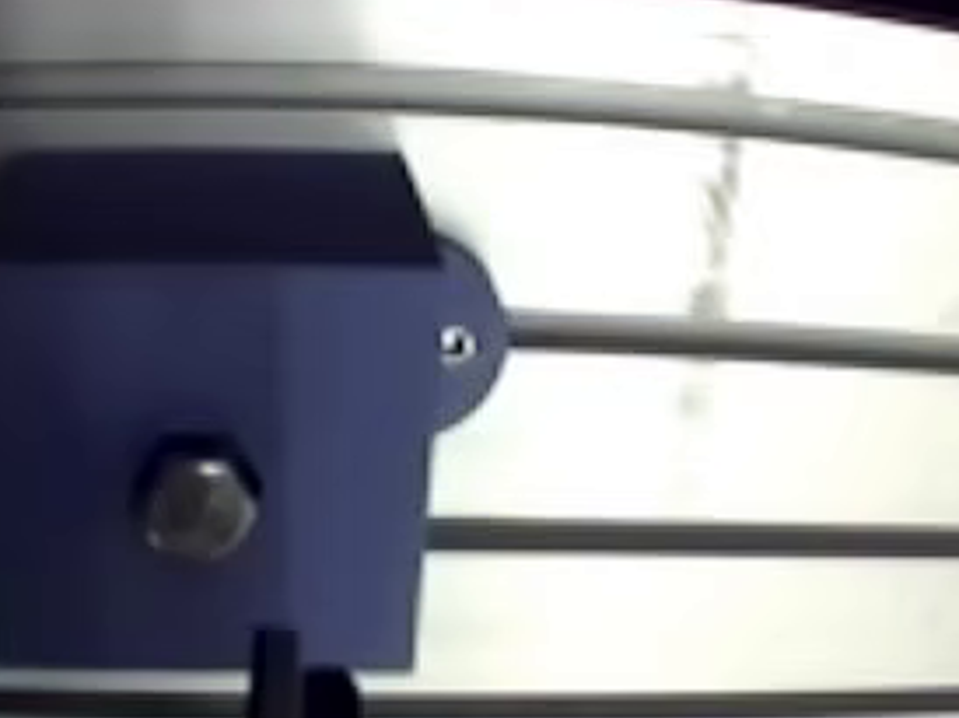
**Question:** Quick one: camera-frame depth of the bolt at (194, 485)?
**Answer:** Approximately 8.1 inches.

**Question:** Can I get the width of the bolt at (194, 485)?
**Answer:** Around 0.7 inches, I'd say.

